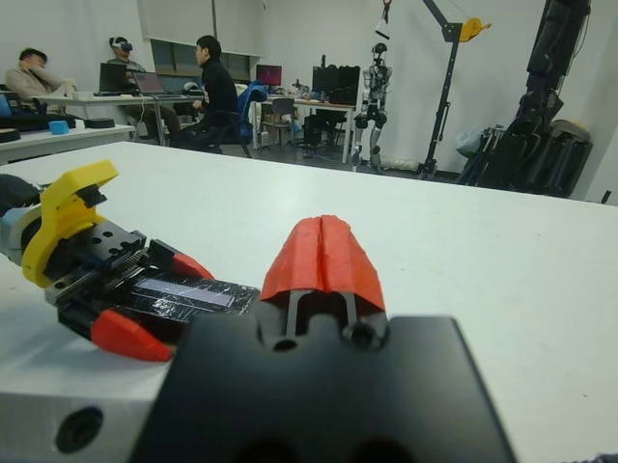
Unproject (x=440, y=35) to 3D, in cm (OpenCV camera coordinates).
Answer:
(113.9, -200.0, 265.6)

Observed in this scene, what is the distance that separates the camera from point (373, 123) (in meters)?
3.103

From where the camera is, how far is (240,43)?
4189 millimetres

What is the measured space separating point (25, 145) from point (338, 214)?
105.6 cm

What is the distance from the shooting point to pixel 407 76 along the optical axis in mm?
2911

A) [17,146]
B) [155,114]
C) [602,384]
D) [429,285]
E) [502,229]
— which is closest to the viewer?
[602,384]

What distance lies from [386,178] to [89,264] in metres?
0.561

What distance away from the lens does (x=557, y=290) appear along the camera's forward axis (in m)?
0.305

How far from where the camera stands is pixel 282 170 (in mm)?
651

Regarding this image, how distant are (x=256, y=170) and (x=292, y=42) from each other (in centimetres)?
407.5

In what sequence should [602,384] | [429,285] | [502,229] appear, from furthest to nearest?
[502,229] > [429,285] > [602,384]

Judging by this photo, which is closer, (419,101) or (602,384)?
(602,384)

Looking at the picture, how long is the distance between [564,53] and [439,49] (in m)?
1.687

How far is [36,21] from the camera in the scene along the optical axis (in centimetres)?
234.3

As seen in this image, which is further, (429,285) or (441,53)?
(441,53)

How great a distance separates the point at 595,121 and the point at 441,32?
1.517 metres

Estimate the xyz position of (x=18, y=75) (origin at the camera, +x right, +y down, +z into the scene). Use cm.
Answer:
(-227.6, -132.5, 207.5)

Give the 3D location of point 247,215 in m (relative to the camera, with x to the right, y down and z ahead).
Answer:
(-0.106, -0.051, 0.431)

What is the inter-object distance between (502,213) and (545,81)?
1444 mm

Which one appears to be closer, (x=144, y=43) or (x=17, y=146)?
(x=17, y=146)

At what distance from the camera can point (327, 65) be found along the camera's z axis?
367.0cm

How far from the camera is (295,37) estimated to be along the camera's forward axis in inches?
147.55

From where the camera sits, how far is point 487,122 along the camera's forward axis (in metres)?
2.814
